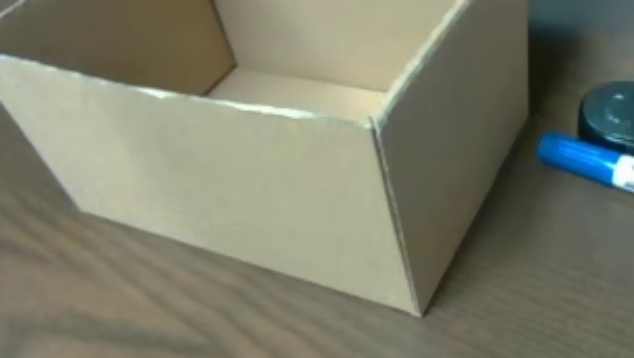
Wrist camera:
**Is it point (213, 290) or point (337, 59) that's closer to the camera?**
point (213, 290)

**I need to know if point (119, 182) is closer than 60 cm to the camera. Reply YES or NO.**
YES

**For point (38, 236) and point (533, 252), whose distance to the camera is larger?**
point (38, 236)

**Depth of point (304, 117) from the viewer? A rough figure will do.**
approximately 21 cm

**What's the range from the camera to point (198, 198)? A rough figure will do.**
approximately 29 cm

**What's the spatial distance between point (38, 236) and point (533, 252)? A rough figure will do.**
approximately 24 cm

